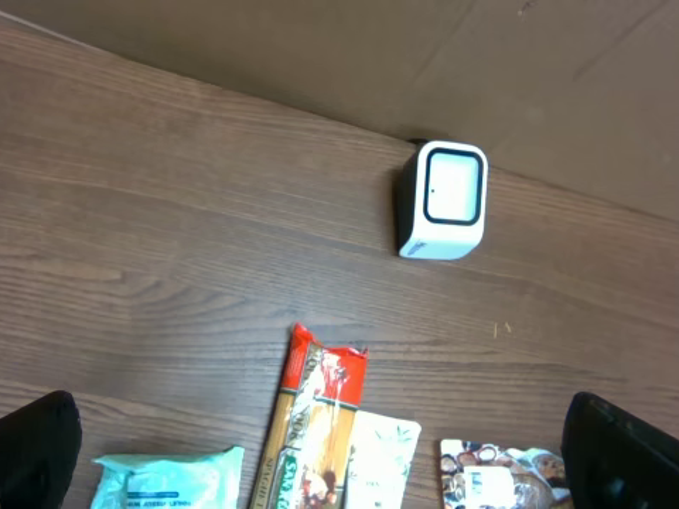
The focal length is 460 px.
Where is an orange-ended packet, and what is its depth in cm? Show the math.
Position in the image: (302, 474)
Edges: (274, 415), (349, 433)
Apparent span = sqrt((349 - 274)^2 + (433 - 415)^2) = 77 px
Actual span: about 7.8 cm
Depth = focal length * actual span / apparent span = 460 * 7.8 / 77 = 46.6 cm
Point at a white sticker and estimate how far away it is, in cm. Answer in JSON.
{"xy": [490, 481], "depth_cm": 51.2}
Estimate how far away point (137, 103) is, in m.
0.536
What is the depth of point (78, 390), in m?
0.435
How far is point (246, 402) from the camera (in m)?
0.471
